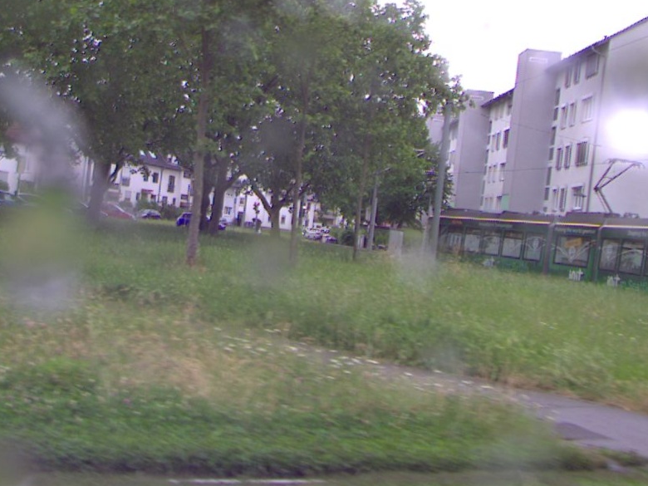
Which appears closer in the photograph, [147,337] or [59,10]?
[147,337]

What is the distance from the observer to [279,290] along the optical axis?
12836mm

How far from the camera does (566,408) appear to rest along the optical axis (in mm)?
8749

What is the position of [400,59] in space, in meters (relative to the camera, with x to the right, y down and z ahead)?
(2.34, -5.57, 26.15)

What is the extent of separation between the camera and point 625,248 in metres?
32.6

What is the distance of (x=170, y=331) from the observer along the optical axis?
7.15m

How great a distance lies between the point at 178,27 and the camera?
15109 millimetres

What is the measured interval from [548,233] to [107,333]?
33.2 m

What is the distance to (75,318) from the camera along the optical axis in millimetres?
7000

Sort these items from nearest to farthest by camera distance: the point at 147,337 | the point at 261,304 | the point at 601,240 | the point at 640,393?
the point at 147,337 < the point at 640,393 < the point at 261,304 < the point at 601,240

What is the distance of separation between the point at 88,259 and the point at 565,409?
9.37 m

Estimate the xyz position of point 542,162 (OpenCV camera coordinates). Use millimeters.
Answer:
(14852, -5441, 58988)

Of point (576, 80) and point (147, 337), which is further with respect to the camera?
point (576, 80)

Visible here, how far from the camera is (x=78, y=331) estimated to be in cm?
684

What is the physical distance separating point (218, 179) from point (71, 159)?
11.9 meters

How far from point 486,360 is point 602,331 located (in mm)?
3684

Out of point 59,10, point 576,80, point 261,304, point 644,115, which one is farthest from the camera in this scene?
point 576,80

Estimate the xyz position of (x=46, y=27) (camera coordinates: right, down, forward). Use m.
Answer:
(-6.75, -5.07, 19.15)

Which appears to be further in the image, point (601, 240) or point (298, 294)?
point (601, 240)

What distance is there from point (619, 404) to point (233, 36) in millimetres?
9071

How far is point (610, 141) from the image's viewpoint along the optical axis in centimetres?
5039

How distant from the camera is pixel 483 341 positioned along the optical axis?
34.4 feet

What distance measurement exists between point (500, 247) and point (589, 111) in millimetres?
16176
